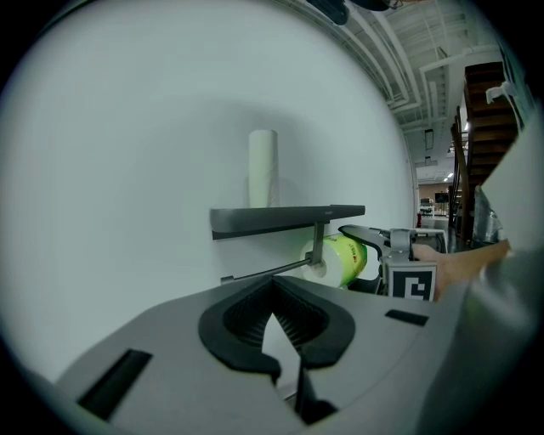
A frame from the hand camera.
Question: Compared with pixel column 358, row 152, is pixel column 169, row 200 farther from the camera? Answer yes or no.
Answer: No

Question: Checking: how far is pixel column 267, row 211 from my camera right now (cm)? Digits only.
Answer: 12.2

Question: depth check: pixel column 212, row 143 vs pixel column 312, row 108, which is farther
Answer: pixel column 312, row 108

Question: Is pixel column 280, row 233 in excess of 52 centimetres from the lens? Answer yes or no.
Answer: No

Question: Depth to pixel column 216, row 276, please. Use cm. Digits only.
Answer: 19.4

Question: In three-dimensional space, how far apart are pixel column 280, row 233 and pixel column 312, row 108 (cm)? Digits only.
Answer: 33.3

